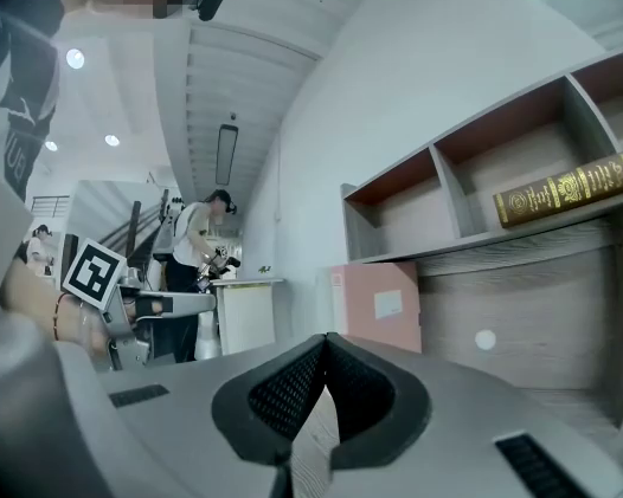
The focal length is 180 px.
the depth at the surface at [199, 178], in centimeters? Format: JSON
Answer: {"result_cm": 282.2}
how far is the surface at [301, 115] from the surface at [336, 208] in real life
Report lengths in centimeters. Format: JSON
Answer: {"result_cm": 109.3}
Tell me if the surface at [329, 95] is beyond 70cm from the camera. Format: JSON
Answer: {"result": true}
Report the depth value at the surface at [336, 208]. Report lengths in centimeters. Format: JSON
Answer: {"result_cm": 82.7}
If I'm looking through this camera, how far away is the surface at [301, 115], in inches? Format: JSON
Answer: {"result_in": 52.0}
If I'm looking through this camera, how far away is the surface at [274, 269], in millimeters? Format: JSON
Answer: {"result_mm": 1716}
